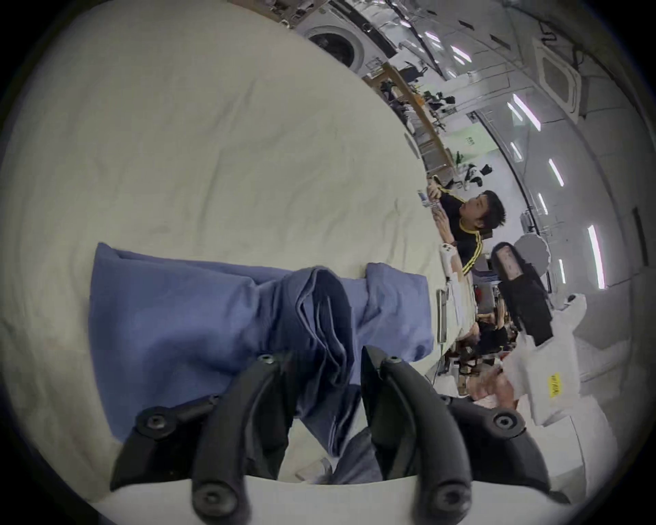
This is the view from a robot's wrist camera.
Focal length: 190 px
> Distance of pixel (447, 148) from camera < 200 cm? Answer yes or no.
No
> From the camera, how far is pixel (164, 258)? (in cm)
Approximately 10.9 cm
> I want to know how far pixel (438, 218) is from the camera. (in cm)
Approximately 73.8 cm
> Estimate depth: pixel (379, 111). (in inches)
Approximately 23.6 in
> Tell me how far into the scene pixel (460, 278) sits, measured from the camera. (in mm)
Approximately 793 mm
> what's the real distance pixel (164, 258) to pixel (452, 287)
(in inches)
Approximately 32.6 in
